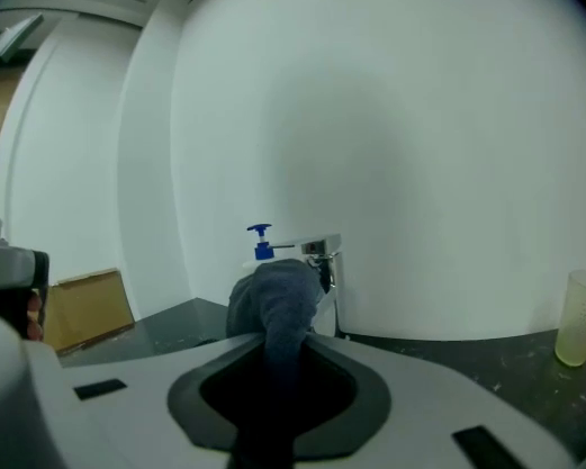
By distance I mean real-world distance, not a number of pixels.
Query: Compute the norm of the vector from the spot at 297,334 to the spot at 426,298. Round it. Tell me briefly.
Result: Roughly 25cm in a straight line.
Query: Camera-to-spot at 242,178 range? Round it. Tell me briefly.
Result: Approximately 38cm.
Query: Depth estimate for the spot at 297,334, please. Round it. Tell me briefly.
Result: Roughly 8cm.
